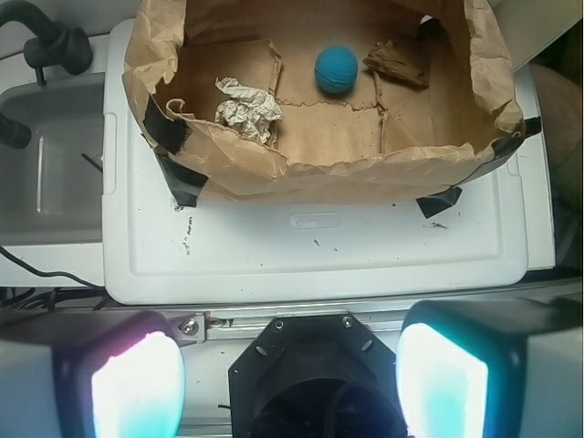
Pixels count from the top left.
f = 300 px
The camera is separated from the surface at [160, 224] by 29.0 cm.
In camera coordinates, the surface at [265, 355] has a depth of 26.1 cm.
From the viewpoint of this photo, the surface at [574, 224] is 28.1 cm away.
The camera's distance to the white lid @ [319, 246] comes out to 28.5 cm.
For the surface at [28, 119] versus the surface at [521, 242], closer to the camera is the surface at [521, 242].
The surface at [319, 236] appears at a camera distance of 28.5 cm.
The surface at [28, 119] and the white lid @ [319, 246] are 36.9 cm apart.
